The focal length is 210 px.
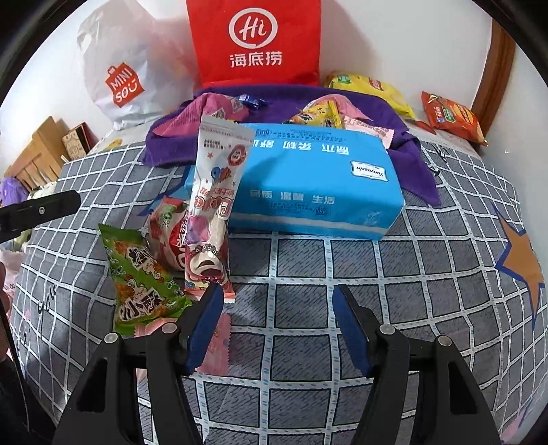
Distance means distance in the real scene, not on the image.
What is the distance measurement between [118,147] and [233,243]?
30.4 cm

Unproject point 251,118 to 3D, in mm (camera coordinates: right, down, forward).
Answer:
(-41, -176, 290)

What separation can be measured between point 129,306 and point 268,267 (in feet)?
0.350

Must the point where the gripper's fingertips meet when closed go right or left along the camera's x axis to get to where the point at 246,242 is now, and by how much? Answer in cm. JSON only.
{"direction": "left", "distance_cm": 2.7}

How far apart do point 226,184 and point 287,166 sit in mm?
45

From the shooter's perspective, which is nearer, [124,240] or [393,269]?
[124,240]

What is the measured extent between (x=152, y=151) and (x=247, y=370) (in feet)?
0.828

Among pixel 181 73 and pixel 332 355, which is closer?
pixel 332 355

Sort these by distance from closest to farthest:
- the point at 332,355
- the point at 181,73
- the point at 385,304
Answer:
1. the point at 332,355
2. the point at 385,304
3. the point at 181,73

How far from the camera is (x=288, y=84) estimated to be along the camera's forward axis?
0.311m

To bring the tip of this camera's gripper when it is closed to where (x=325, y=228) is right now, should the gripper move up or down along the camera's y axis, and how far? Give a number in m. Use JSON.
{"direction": "up", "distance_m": 0.040}

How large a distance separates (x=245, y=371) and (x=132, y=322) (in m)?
0.086

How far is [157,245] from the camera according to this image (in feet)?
0.485

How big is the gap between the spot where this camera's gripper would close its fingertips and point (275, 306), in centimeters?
1.9

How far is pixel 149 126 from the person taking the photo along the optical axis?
330mm

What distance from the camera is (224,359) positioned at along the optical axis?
0.108 meters

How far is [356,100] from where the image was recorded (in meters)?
0.298

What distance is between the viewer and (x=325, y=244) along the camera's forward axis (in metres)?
0.167

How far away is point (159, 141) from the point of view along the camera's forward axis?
0.206m

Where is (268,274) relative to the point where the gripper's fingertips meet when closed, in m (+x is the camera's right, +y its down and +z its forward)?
(-0.008, -0.006, 0.026)

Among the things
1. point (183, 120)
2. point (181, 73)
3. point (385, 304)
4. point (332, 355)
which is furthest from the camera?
point (181, 73)

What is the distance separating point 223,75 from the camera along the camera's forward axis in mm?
306

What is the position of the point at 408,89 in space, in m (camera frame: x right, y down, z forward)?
(0.315, -0.346, 0.349)

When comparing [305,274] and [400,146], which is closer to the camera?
[305,274]

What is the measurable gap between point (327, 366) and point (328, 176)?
4.81 inches

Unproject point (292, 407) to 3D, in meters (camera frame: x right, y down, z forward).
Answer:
(0.009, 0.107, 0.097)

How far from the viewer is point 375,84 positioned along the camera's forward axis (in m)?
0.317
